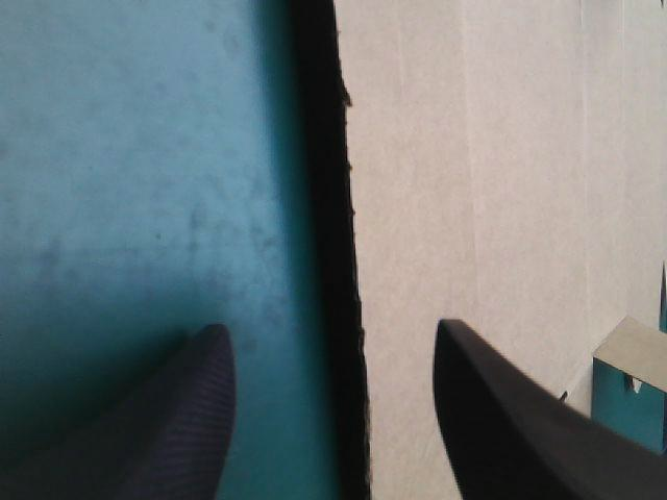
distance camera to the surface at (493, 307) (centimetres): 23.9
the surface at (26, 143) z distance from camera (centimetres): 9.2
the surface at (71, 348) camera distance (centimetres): 9.9
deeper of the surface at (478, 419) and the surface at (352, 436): surface at (352, 436)
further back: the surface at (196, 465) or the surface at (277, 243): surface at (277, 243)
